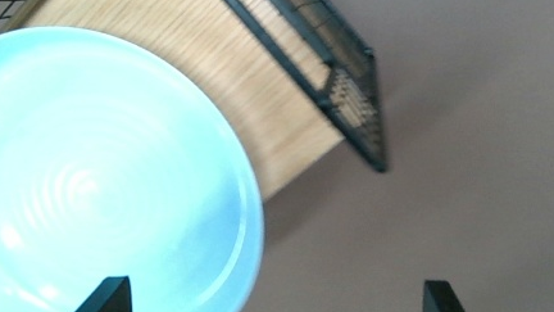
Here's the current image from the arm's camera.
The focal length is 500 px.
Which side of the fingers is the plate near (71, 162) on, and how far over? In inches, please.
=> Left by 4.6 in.
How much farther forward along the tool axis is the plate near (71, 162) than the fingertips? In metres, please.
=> Around 0.099 m.
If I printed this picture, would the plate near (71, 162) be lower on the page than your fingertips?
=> No.
